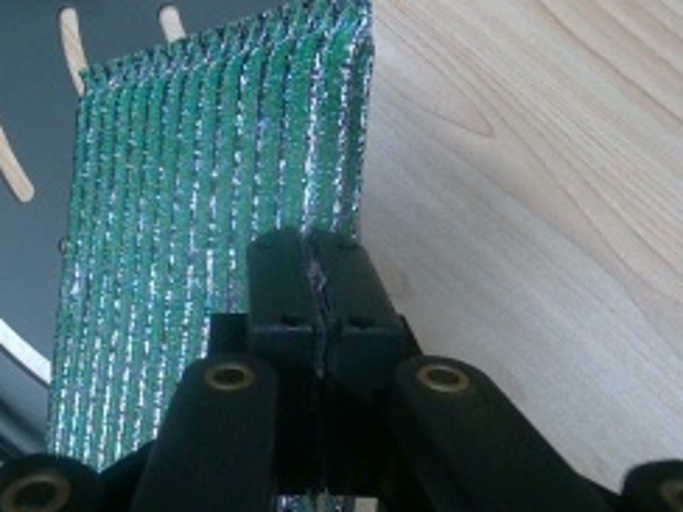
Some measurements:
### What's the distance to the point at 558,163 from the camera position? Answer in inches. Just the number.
9.0

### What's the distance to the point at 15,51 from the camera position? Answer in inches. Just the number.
8.7

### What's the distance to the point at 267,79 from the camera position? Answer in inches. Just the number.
4.8

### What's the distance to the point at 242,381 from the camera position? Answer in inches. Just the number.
2.8

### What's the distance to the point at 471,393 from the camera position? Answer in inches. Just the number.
2.9

